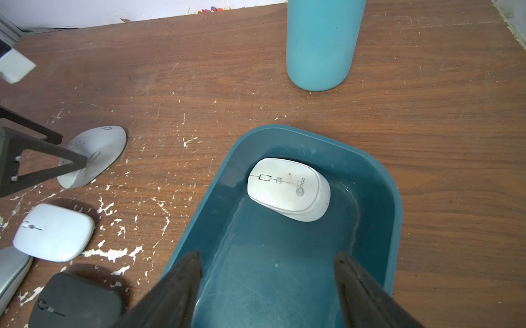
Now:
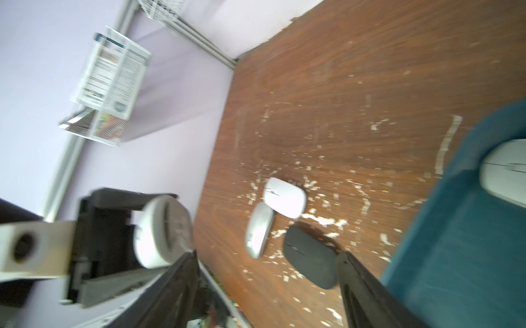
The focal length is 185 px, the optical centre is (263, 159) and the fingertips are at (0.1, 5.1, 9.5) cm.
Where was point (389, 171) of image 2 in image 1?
[191, 186]
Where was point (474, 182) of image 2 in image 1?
[243, 191]
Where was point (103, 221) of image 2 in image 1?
out of view
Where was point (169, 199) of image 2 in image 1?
out of view
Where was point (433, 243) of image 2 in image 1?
[215, 249]
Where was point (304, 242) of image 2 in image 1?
[71, 294]
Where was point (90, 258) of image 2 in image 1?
out of view
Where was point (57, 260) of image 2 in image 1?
out of view
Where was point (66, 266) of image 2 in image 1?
out of view
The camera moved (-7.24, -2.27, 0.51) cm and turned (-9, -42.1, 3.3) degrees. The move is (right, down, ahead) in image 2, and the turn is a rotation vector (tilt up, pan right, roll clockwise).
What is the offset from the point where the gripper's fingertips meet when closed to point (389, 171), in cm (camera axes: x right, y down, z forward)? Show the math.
Same point in image 1: (191, 186)
Lens distortion: small
Without the rotation = (191, 186) rotated by (9, 42.1, -3.3) degrees = (334, 155)
Parallax in x = 334 - 389 = -55 px
Pixels from centre = 334 - 263 = 71 px
Depth = (focal length · move right - pixels from centre · move ahead) / parallax = (185 · (-7.24) - 71 · 0.51) / (-55) = (-1339.4 - 36.21) / (-55) = -1375.61 / (-55) = 25.0 cm
Right of the camera = (x - centre x) · depth / focal length = (389 - 263) · 25.0 / 185 = 17.0 cm
Down from the camera = (y - centre y) · depth / focal length = (171 - 159) · 25.0 / 185 = 1.6 cm
From the fingertips = (right, down, depth) - fingertips = (17.0, 1.6, 25.0) - (0.1, 5.1, 9.5) = (16.9, -3.5, 15.5) cm
Between the fingers? no
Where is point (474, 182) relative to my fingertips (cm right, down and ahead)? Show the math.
Same point in image 1: (243, 191)
Lens distortion: small
Without the rotation = (243, 191) rotated by (9, 42.1, -3.3) degrees = (398, 161)
Parallax in x = 398 - 474 = -76 px
Pixels from centre = 398 - 263 = 135 px
Depth = (focal length · move right - pixels from centre · move ahead) / parallax = (185 · (-7.24) - 135 · 0.51) / (-76) = (-1339.4 - 68.85) / (-76) = -1408.25 / (-76) = 18.5 cm
Right of the camera = (x - centre x) · depth / focal length = (474 - 263) · 18.5 / 185 = 21.1 cm
Down from the camera = (y - centre y) · depth / focal length = (182 - 159) · 18.5 / 185 = 2.3 cm
From the fingertips = (right, down, depth) - fingertips = (21.1, 2.3, 18.5) - (0.1, 5.1, 9.5) = (21.0, -2.8, 9.0) cm
Between the fingers? no
